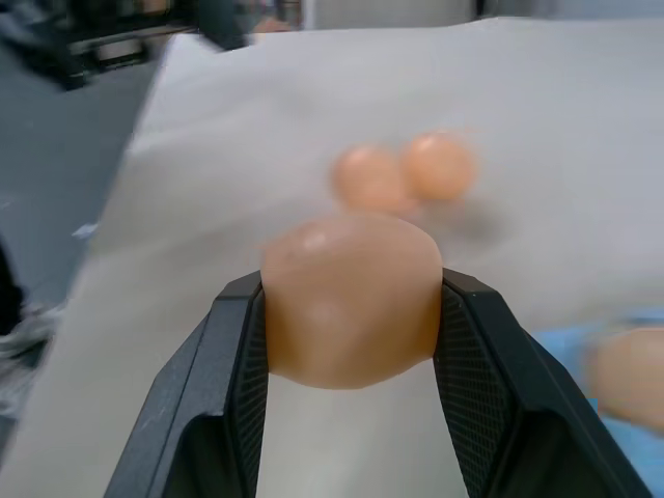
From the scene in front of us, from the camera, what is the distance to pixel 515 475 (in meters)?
0.062

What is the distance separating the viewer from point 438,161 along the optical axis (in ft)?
0.798

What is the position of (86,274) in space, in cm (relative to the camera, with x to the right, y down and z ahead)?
(-12.7, 1.4, 21.6)

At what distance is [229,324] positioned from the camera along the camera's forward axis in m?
0.070

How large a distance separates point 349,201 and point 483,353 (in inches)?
7.15

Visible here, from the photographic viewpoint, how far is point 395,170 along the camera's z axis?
9.20 inches

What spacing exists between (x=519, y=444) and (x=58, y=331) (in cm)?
20.6

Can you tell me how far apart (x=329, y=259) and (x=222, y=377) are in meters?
0.032

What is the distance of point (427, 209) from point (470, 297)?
0.187 metres

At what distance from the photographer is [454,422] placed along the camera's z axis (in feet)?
0.251

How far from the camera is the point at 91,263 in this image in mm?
221

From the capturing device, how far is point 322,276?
8.2 centimetres

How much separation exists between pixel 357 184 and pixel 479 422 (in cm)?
18.2

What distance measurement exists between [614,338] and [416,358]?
0.105 metres

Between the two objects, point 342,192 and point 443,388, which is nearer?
point 443,388

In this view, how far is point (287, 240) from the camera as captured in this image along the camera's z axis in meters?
0.091

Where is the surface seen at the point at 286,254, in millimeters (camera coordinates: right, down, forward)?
(-8, 1, 87)

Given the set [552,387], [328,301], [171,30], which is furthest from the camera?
[171,30]

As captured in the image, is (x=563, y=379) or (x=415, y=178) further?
(x=415, y=178)

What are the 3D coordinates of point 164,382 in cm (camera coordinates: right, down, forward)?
(-2.5, 2.0, 6.2)

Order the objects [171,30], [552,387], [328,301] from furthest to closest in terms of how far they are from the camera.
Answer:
[171,30] → [328,301] → [552,387]

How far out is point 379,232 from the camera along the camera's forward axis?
8.7 cm
